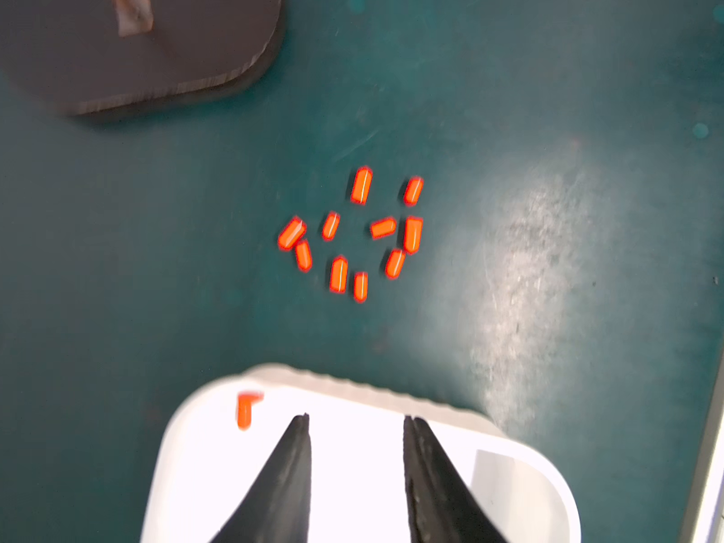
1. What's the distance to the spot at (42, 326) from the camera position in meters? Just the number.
0.234
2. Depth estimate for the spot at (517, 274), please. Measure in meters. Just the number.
0.236
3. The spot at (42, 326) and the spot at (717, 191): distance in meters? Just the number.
0.534
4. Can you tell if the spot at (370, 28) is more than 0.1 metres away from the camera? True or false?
true
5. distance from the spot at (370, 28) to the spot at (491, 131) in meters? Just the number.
0.120
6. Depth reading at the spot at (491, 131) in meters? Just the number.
0.234
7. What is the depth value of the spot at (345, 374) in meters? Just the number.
0.236
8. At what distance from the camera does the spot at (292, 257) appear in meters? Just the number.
0.235
